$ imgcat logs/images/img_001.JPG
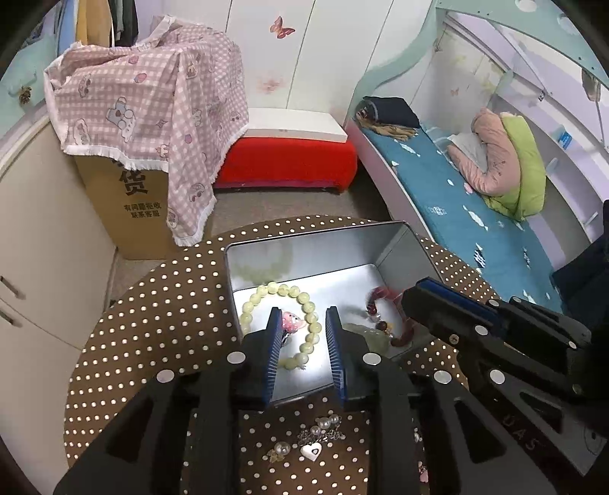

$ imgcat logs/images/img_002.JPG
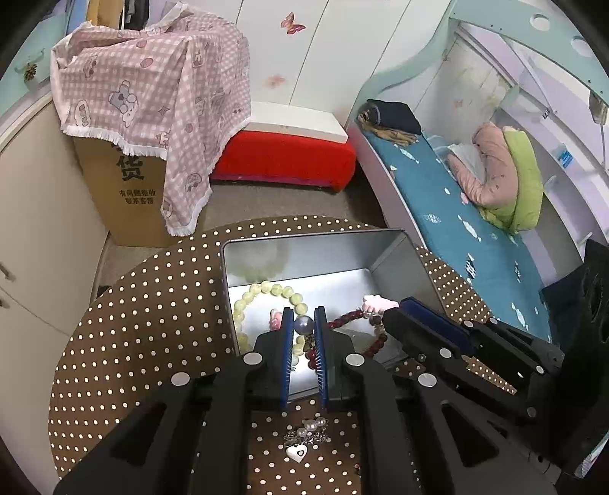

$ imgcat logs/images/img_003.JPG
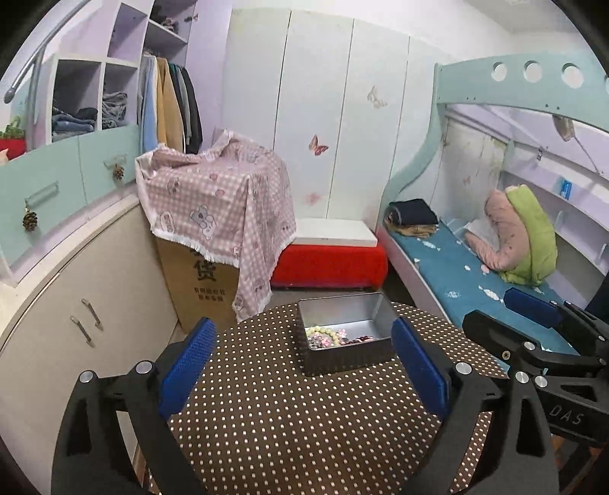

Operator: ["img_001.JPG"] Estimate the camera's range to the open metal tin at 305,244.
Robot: 16.0 cm
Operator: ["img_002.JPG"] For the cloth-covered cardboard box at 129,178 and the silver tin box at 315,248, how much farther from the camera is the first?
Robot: 42.3 cm
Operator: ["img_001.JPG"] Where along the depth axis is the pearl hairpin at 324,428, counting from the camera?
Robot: 13.8 cm
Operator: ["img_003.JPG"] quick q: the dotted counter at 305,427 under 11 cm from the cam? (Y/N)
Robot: N
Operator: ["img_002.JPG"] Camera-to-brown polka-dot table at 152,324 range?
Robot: 15.0 cm
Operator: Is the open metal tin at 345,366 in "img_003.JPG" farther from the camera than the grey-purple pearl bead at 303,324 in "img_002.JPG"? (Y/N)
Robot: Y
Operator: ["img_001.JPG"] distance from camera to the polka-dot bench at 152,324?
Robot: 15.7 cm
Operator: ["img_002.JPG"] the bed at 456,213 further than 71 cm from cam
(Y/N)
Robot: Y
